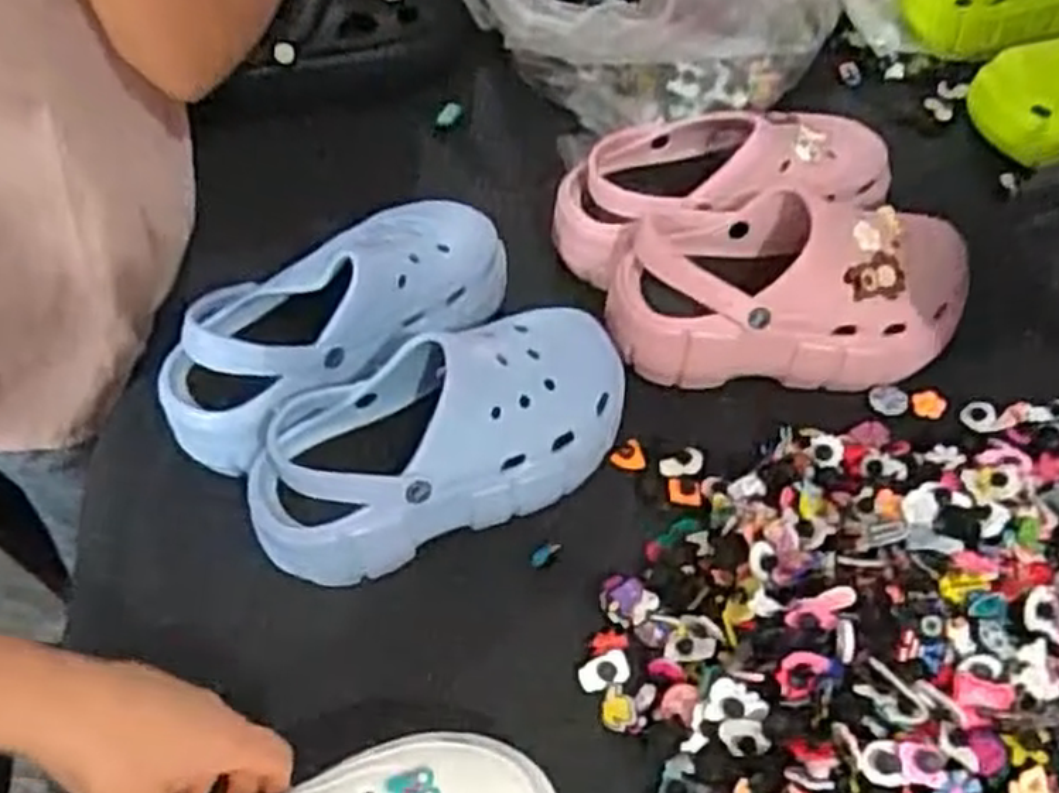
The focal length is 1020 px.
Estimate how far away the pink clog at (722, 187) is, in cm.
77.2
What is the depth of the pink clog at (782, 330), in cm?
72.7
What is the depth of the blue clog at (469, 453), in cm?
64.9
